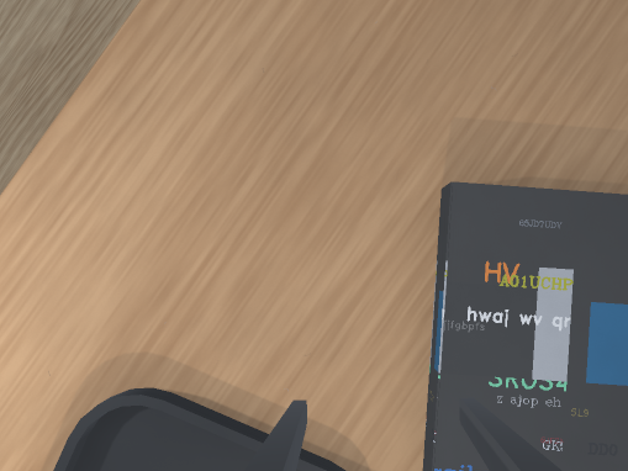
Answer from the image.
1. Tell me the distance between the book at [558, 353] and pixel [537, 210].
83 mm.
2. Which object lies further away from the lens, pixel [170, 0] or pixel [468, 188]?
Pixel [170, 0].
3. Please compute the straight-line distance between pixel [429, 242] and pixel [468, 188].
43 mm.
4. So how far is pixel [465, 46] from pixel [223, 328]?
234 mm.
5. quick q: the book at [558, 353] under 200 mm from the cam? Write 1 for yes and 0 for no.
0
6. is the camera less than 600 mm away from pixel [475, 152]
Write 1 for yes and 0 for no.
1
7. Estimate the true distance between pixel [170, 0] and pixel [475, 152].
214 mm.
